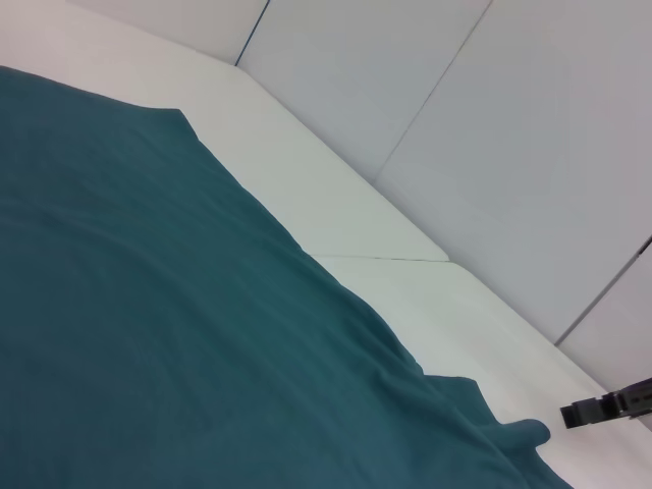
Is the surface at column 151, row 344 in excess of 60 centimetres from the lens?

Nope

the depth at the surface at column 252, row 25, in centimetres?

Around 114.0 centimetres

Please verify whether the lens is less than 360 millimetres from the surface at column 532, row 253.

Nope

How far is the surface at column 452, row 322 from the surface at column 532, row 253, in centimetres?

Around 22.7 centimetres

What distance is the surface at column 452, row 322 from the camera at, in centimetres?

Around 70.0 centimetres

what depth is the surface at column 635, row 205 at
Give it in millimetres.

Around 779 millimetres

